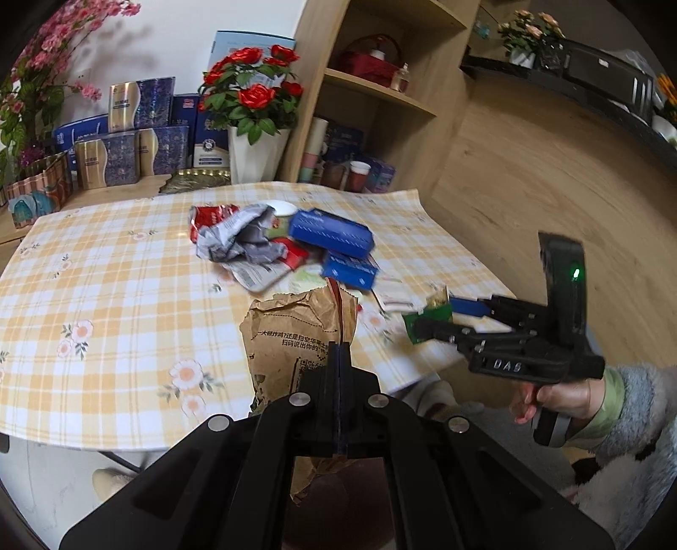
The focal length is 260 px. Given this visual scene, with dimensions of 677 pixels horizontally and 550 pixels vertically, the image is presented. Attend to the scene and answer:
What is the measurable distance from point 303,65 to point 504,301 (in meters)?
0.75

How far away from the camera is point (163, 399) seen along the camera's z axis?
0.678ft

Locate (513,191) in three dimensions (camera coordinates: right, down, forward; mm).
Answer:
(532, -270, 621)

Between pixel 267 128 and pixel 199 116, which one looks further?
pixel 199 116

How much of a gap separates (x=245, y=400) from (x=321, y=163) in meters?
0.85

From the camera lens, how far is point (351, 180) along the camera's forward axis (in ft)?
2.67

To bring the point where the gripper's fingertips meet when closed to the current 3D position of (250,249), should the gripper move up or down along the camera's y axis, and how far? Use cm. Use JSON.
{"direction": "up", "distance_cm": 8.3}

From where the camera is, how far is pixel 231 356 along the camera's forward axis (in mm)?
277

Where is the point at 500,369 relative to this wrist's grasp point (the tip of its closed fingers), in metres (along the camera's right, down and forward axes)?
(0.118, 0.028, 0.022)

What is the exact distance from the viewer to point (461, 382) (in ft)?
2.77

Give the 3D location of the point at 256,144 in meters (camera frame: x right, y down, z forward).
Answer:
(-0.202, -0.346, 0.572)

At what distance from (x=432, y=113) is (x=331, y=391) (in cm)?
88.2

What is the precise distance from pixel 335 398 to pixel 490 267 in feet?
2.66

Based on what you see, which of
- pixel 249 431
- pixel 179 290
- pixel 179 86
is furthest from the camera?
pixel 179 86

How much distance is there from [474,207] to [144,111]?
1090mm

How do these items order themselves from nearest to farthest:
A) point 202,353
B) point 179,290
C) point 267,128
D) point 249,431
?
point 249,431
point 202,353
point 179,290
point 267,128

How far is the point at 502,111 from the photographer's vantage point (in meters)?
0.58

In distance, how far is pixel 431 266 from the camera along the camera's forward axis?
0.57 meters

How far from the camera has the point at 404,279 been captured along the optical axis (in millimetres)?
493

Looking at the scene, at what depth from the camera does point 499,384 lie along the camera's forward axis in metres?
0.70

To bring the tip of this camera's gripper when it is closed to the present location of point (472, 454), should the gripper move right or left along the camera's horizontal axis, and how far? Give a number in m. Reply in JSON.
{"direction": "right", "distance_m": 0.037}

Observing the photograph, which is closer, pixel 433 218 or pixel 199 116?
pixel 199 116

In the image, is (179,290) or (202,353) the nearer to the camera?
(202,353)

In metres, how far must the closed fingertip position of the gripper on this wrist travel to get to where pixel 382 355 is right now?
0.23

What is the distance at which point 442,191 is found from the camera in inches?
34.01

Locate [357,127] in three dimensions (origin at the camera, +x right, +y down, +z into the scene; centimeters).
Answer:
(8.8, -64.2, 95.1)

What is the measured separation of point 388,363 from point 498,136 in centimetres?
78.1
